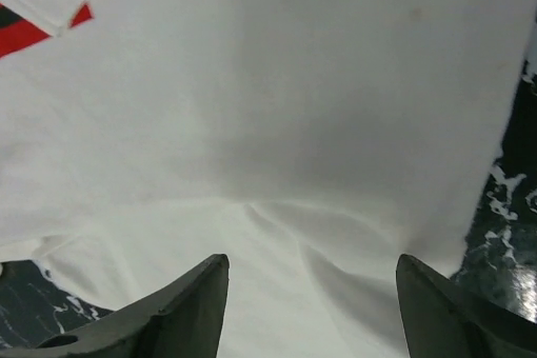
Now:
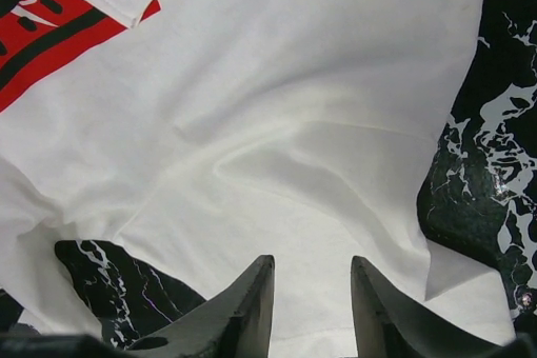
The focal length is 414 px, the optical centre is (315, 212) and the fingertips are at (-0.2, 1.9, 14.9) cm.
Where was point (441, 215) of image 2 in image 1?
[474, 280]
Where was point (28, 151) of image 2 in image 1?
out of view
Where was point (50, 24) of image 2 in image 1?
out of view
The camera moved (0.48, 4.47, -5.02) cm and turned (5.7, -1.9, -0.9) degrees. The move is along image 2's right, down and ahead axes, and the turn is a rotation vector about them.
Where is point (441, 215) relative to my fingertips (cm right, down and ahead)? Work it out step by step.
In image 1: (474, 280)
Lens distortion: small
Corrected for the turn = (474, 280) rotated by (-5.7, 1.9, 0.9) degrees = (492, 327)
Shift in y = 327 - 215 = 112 px
Pixels from centre = 327 - 212 = 115 px
Depth = (focal length · move down - pixels from centre · move ahead) / shift = (414 · 4.47 - 115 · (-5.02)) / 112 = (1850.58 - (-577.3)) / 112 = 2427.88 / 112 = 21.7 cm
Right of the camera = (x - centre x) · depth / focal length = (441 - 315) · 21.7 / 414 = 6.6 cm
Down from the camera = (y - centre y) · depth / focal length = (215 - 212) · 21.7 / 414 = 0.2 cm
Offset = (right, down, depth) - fingertips = (6.6, 0.2, 21.7) - (-0.2, 1.9, 14.9) = (6.8, -1.7, 6.8) cm
Between the fingers? no
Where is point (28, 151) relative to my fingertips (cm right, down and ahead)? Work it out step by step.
In image 1: out of view, so can't triangulate
Depth by eye ≈ 27.8 cm
Right of the camera ≈ -19.6 cm
Down from the camera ≈ -4.2 cm
Offset = (right, down, depth) - fingertips = (-19.6, -4.2, 27.8) - (-0.2, 1.9, 14.9) = (-19.4, -6.1, 12.9) cm
Between the fingers? no
